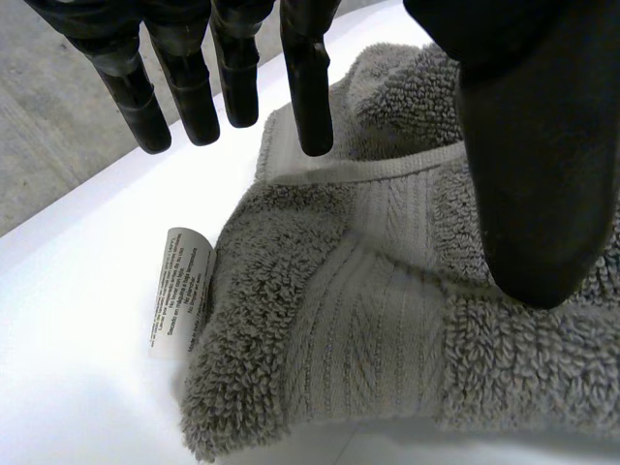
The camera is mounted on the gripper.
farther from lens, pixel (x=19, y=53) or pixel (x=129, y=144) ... Pixel (x=129, y=144).
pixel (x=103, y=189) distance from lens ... 471 mm.
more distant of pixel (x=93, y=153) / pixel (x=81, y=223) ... Pixel (x=93, y=153).
